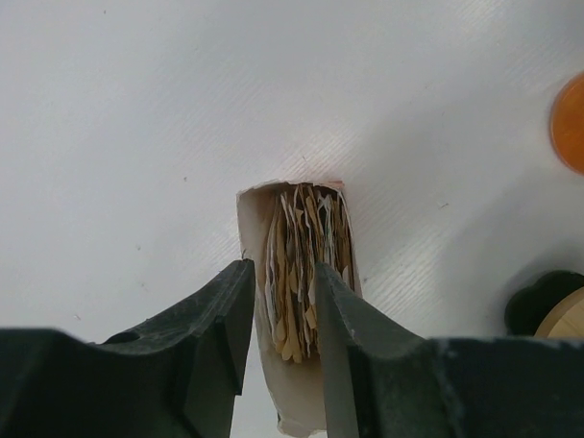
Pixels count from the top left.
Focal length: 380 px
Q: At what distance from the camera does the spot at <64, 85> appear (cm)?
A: 32.9 cm.
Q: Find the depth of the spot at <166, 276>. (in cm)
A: 33.6 cm.
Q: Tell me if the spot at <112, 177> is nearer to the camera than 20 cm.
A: No.
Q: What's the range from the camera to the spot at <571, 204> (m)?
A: 0.300 m.
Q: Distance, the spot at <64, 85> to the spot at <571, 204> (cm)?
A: 43.9 cm.
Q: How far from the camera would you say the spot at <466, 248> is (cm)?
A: 31.0 cm.
